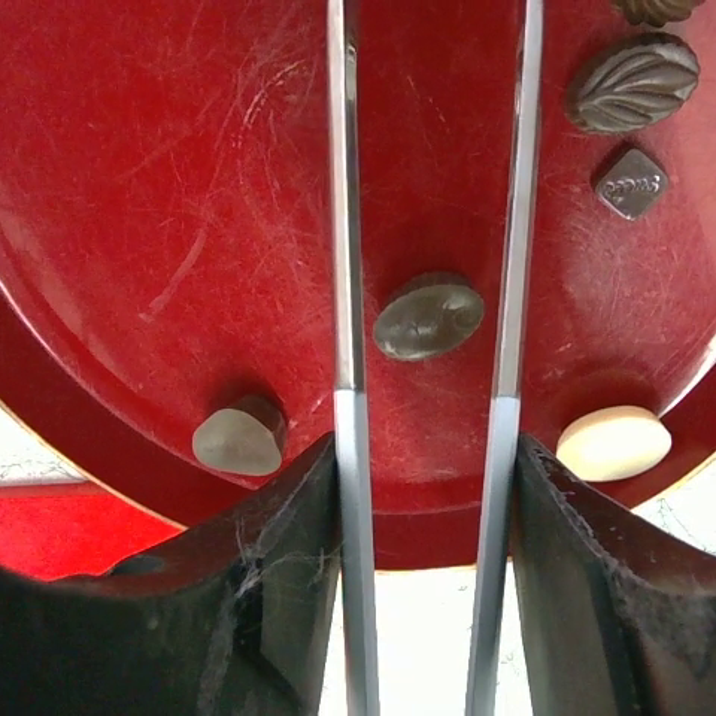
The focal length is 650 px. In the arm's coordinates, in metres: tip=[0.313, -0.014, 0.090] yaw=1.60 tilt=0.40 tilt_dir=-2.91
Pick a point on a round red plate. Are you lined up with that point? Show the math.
Round red plate: pixel (100, 224)
Where the gripper would land: (446, 326)
Error right in the image: about -0.119 m
Error up in the image: about 0.028 m
Image right, in the arm's axes = (cos(yaw), sin(yaw)) = (cos(1.60), sin(1.60)) = (-0.029, 1.000)
Image up, in the arm's axes = (-sin(yaw), cos(yaw)) = (-1.000, -0.029)
Move = error right * image right + error up * image up = -0.119 * (-0.029, 1.000) + 0.028 * (-1.000, -0.029) = (-0.025, -0.120) m
Target = tip + move = (0.313, -0.014) + (-0.025, -0.120) = (0.288, -0.134) m
Distance to move = sqrt((-0.025)^2 + (-0.120)^2) = 0.123 m
Lined up (within 0.02 m)? 0.123 >= 0.02, so no
